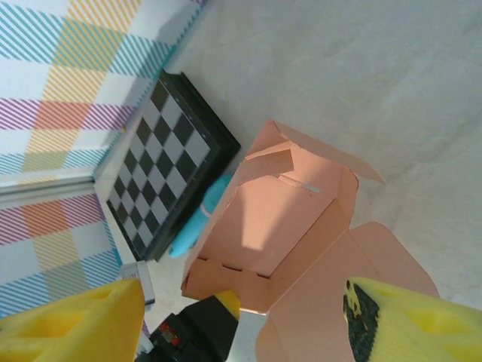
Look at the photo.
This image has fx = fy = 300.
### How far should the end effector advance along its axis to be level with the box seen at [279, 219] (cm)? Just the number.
18

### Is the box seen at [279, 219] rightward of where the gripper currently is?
Yes.

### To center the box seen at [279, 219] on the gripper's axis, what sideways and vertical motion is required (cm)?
right: 4; down: 9

